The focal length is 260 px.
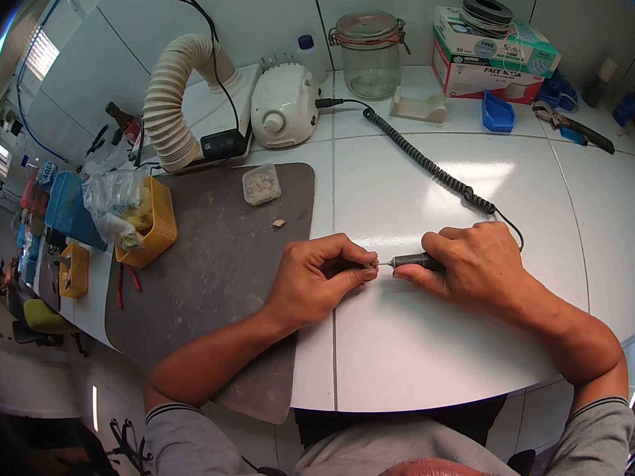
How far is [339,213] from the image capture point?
1.143ft

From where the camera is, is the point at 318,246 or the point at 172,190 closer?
the point at 318,246

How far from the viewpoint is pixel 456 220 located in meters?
0.309

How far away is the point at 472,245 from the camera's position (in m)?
0.222

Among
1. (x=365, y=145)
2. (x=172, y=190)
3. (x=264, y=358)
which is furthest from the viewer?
(x=172, y=190)

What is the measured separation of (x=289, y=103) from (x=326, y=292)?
0.276 meters

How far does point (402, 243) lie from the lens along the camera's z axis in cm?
31.5

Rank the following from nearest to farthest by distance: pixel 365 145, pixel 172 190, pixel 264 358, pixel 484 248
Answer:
1. pixel 484 248
2. pixel 264 358
3. pixel 365 145
4. pixel 172 190

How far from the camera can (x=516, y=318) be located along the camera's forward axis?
0.655 feet

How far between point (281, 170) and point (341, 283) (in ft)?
0.692

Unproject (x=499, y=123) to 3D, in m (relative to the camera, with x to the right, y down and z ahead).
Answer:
(0.300, -0.191, 0.312)

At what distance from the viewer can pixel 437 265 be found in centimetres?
25.7

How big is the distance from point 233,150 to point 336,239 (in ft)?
0.769

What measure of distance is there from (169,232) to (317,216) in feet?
0.857

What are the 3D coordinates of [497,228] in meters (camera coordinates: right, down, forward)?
(0.192, -0.009, 0.224)

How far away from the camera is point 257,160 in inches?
16.13

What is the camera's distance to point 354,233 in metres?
0.335

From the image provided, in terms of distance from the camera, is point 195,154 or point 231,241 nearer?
point 195,154

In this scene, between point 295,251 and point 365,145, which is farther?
point 365,145

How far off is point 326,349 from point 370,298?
86 mm

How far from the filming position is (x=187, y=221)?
0.416 meters

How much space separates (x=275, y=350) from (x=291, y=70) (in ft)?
1.409

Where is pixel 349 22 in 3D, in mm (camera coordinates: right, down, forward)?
(39, -340, 293)
